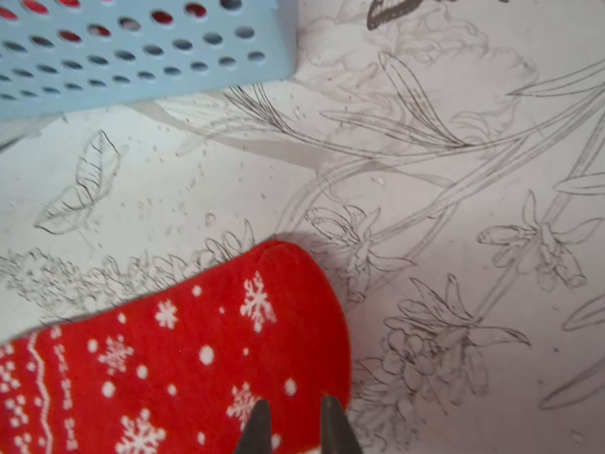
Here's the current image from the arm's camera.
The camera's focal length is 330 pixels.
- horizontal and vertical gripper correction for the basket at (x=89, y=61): left by 3.9 in, up by 3.4 in
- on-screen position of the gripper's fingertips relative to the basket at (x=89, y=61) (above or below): below
